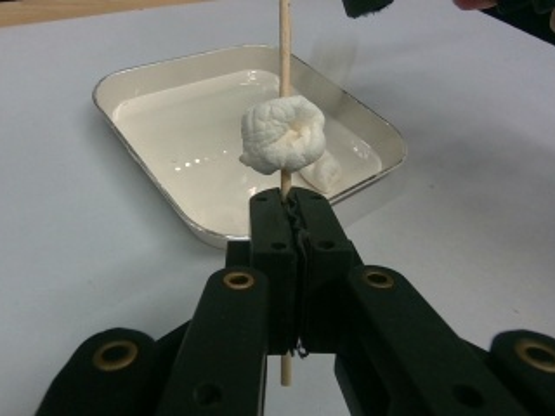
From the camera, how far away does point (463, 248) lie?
0.211m

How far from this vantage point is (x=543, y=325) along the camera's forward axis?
0.188 metres

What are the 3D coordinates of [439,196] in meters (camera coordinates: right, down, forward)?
(0.098, -0.007, 0.236)

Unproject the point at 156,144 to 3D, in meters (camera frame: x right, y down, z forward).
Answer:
(-0.071, -0.037, 0.215)

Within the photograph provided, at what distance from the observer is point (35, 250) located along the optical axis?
15.8 cm

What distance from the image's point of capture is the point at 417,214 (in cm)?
22.1

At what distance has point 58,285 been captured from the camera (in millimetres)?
150

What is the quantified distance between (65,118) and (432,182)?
0.230 m

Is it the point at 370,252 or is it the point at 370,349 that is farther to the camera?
the point at 370,252

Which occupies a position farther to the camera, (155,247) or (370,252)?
(370,252)

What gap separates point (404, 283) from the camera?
2.91 inches

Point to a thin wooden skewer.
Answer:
[285,52]

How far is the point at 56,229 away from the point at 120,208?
0.100 feet

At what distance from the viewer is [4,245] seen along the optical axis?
0.156m

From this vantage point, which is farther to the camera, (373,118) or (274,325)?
(373,118)

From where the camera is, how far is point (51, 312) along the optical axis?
0.465 ft

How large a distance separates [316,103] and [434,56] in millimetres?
174

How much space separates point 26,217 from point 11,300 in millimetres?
44
